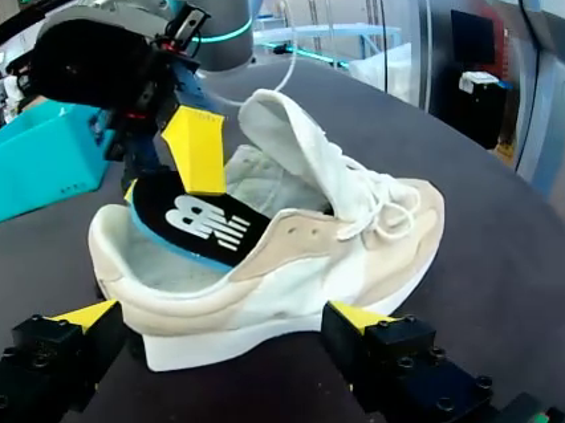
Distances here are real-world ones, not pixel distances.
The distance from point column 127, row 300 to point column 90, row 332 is 7.2 cm.
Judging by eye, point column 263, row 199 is 19.8 cm from the camera.
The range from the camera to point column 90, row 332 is 6.5 cm.
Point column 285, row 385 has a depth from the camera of 17.1 cm.
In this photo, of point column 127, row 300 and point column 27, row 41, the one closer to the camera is point column 127, row 300.
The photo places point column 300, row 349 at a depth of 19.2 cm.
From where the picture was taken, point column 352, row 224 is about 15.4 cm away.
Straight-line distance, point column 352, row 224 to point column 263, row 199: 7.0 cm.
